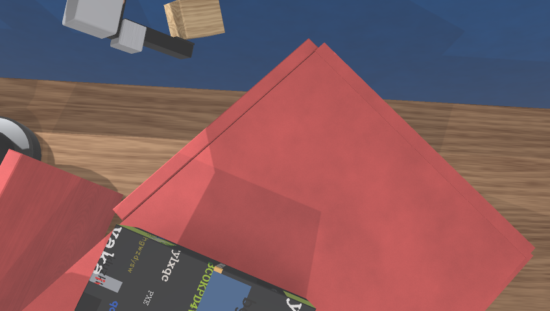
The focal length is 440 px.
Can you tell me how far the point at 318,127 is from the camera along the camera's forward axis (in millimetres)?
424

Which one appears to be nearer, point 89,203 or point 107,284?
point 107,284

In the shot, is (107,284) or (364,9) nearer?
(107,284)

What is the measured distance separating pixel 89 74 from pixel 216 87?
0.341 m

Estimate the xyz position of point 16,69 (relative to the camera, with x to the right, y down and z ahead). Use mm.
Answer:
(-687, -229, 1166)

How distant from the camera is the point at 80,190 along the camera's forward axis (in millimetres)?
556

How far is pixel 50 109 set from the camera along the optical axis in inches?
29.31

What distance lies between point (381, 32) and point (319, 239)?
0.605m

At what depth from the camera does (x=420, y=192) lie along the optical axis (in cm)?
41.5

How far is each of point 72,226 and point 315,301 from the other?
35.2 centimetres

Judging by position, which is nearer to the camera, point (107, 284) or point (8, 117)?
point (107, 284)

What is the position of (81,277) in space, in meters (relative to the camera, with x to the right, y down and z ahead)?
(-0.170, 0.108, 0.386)

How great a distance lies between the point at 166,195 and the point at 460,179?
0.278 m

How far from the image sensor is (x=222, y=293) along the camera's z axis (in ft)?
1.062

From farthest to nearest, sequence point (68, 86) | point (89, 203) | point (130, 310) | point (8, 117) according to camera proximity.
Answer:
point (68, 86)
point (8, 117)
point (89, 203)
point (130, 310)

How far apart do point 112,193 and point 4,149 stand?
0.579 feet

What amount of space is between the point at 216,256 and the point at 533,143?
64.2cm

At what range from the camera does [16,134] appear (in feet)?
2.290

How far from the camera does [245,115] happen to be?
42.3cm

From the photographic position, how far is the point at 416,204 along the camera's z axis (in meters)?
0.412

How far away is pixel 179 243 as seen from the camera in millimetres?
395

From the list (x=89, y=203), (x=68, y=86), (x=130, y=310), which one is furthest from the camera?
(x=68, y=86)

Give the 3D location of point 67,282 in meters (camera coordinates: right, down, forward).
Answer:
(-0.182, 0.111, 0.384)
